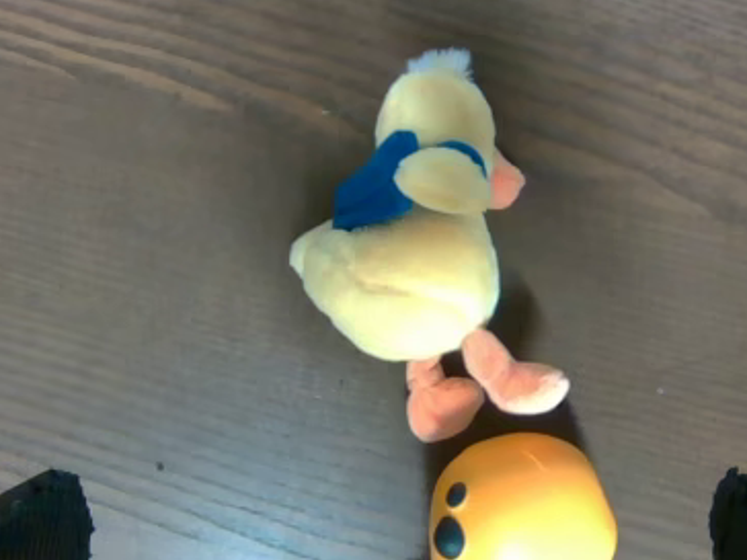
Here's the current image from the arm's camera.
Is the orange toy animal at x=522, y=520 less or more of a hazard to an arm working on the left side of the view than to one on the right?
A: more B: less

B

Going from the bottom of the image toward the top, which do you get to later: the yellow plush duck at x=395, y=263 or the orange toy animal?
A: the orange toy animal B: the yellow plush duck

B

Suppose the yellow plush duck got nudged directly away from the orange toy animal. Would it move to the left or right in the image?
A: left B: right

A

